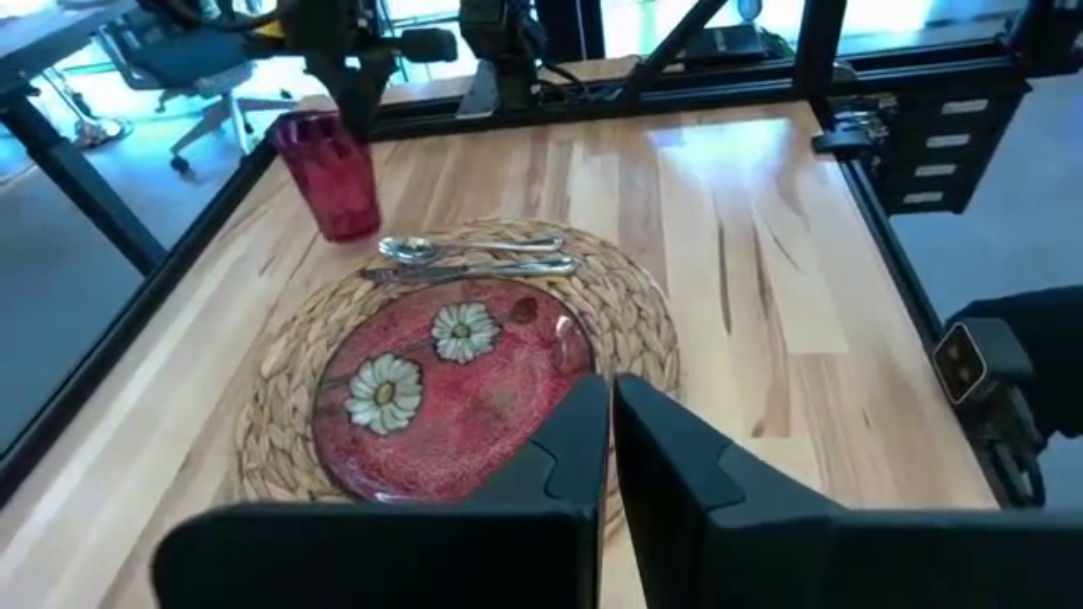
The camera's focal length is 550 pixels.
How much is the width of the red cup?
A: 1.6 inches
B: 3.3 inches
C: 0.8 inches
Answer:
B
